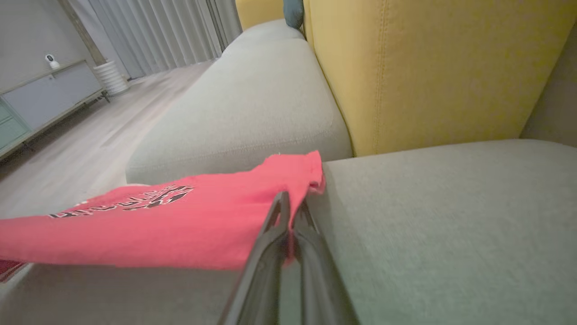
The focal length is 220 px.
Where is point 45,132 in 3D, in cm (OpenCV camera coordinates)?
(-253.1, -50.3, 219.1)

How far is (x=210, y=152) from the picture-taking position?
50.3cm

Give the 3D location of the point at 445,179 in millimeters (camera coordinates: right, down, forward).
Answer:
(185, -1, 261)

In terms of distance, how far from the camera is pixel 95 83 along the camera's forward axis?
2.385 meters

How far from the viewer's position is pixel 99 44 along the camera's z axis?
2.782 meters

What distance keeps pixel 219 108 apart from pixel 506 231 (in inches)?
24.03

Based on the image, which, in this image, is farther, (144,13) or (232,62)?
(144,13)

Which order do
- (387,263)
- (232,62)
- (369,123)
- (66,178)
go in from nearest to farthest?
(387,263)
(369,123)
(232,62)
(66,178)

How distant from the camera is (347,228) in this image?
0.746ft

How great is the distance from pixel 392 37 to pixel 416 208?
24.7 cm

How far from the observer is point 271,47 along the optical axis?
44.10 inches

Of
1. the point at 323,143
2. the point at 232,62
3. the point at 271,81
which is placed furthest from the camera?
the point at 232,62

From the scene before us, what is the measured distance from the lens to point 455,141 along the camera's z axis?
15.89 inches

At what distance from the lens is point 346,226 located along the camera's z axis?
0.752 ft

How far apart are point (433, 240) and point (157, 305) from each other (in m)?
0.261

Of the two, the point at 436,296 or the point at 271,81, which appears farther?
the point at 271,81

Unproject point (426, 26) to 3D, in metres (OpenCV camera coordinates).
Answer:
(0.186, -0.209, 0.292)

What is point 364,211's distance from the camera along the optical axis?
24.1 centimetres

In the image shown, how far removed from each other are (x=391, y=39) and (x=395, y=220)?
0.262m

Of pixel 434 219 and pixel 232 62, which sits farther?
pixel 232 62

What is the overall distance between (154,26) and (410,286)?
159.61 inches

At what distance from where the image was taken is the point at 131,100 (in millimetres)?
2406

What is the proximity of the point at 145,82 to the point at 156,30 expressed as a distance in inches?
29.52
